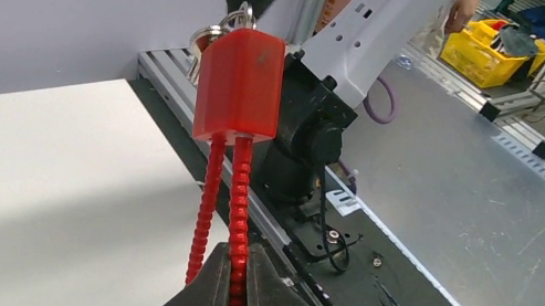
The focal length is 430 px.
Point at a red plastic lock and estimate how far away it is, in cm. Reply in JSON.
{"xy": [239, 88], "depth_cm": 12.3}
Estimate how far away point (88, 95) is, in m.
0.545
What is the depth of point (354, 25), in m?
0.372
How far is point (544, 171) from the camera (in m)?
0.666
